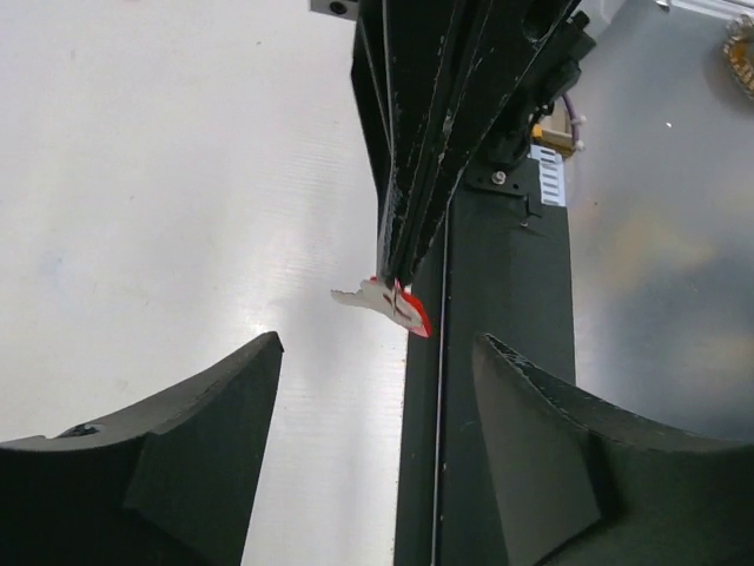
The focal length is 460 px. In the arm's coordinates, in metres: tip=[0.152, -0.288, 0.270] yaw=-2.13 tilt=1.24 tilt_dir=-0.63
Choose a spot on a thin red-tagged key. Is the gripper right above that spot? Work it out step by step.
Thin red-tagged key: at (396, 305)
Spot straight below the gripper: (313, 412)
Error right in the picture ≈ 0.008 m
Error up in the picture ≈ 0.014 m
Picture right, in the arm's axes = (cos(yaw), sin(yaw)) = (cos(-2.13), sin(-2.13)) = (-0.531, -0.848)
Picture up, in the arm's axes = (-sin(yaw), cos(yaw)) = (0.848, -0.531)
Move = error right × picture right + error up × picture up = 0.008 × (-0.531, -0.848) + 0.014 × (0.848, -0.531) = (0.008, -0.014) m
Goal = tip + move = (0.152, -0.288) + (0.008, -0.014) = (0.160, -0.302) m
Length of the move = √(0.008² + (-0.014)²) = 0.016 m
Lined up (within 0.02 m)? 0.016 < 0.02, so yes
